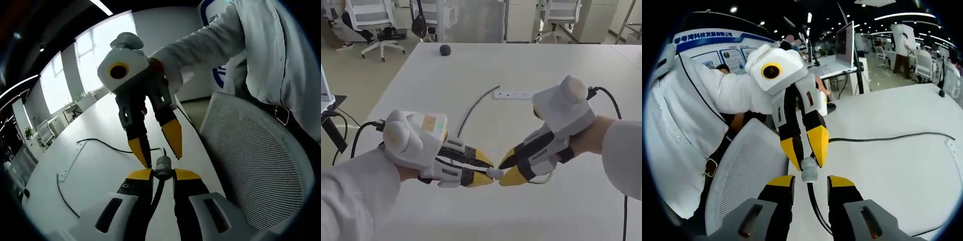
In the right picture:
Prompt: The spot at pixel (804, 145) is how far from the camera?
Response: 14.1 inches

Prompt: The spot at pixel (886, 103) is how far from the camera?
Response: 15.0 inches

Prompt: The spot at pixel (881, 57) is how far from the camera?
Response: 100.0 inches

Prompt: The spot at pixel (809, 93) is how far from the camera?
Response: 5.6 inches

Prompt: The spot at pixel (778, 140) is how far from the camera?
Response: 14.2 inches

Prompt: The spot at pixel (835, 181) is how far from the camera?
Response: 3.5 inches

